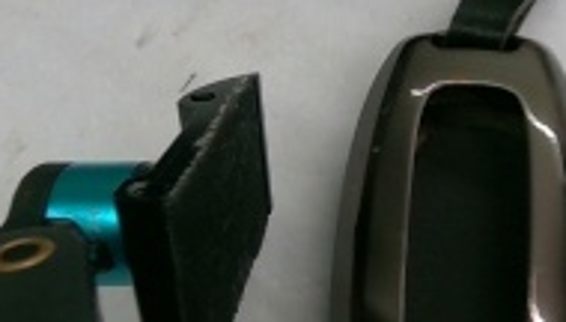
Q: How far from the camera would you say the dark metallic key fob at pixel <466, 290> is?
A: 0.088 m
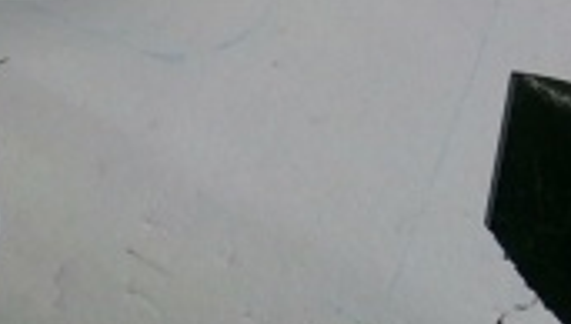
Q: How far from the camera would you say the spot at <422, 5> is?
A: 0.271 m
